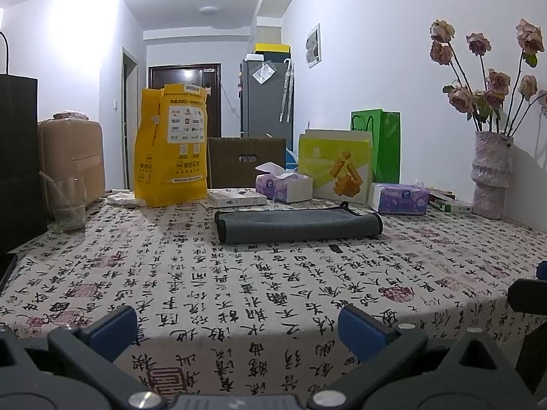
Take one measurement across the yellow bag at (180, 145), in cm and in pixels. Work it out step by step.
True span ≈ 18.7 cm
Edges: (135, 145), (206, 145)
Span in the image = 206 − 135 = 71 px
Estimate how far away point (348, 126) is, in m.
1.933
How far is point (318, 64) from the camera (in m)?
2.337
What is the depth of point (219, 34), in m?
4.256
